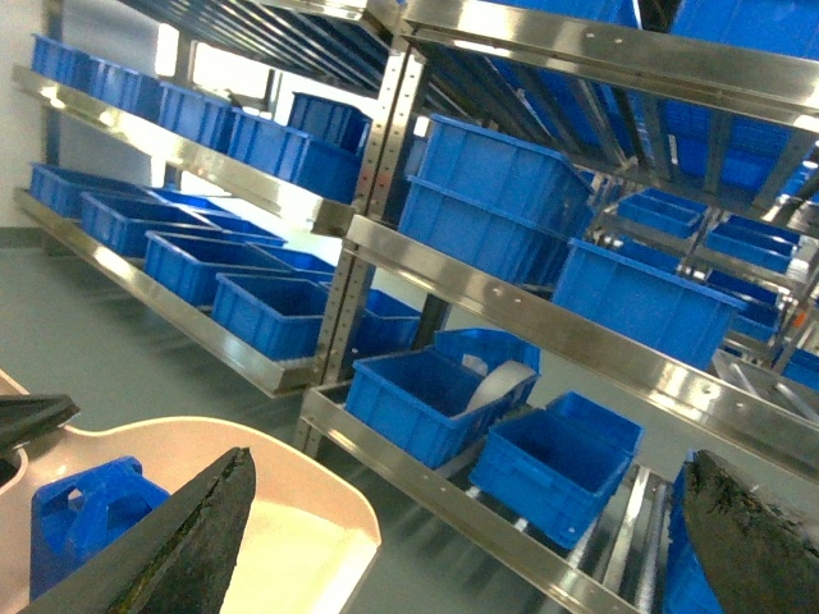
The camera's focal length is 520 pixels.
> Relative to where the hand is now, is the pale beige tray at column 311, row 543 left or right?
left
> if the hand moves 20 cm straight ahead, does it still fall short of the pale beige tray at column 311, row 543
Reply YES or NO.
NO
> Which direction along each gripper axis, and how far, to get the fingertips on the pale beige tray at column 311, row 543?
left 7.9 cm, down 21.2 cm and forward 12.8 cm
